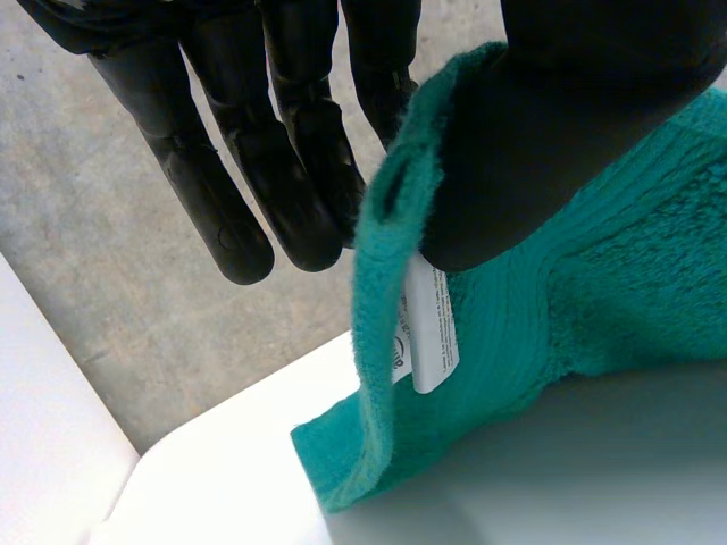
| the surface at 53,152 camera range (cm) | 49.2 |
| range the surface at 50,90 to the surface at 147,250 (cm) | 19.5 |
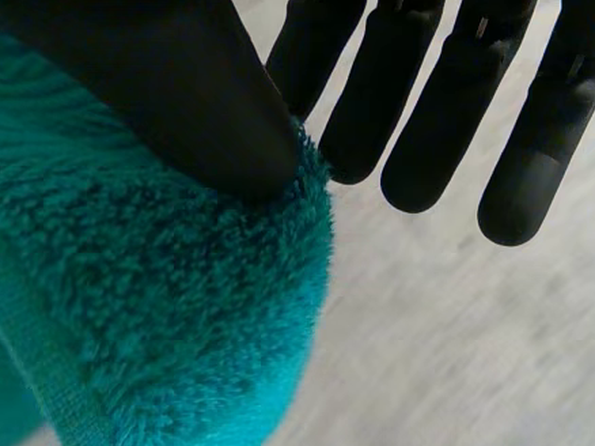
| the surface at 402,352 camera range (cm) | 48.3 |
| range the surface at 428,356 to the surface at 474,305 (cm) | 6.4 |
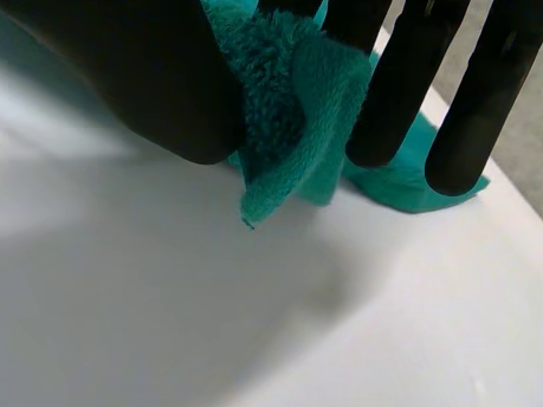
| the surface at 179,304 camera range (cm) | 13.8 |
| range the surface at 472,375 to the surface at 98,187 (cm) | 16.5 |
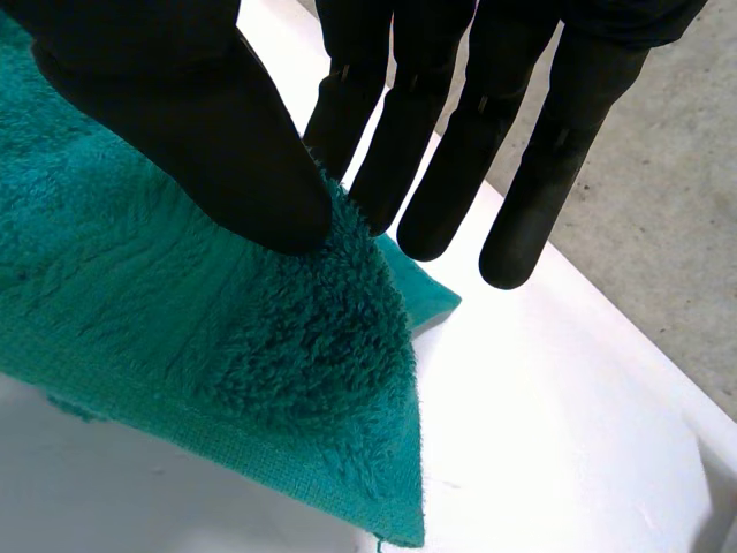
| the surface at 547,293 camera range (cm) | 40.4 |
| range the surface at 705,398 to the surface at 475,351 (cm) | 42.2 |
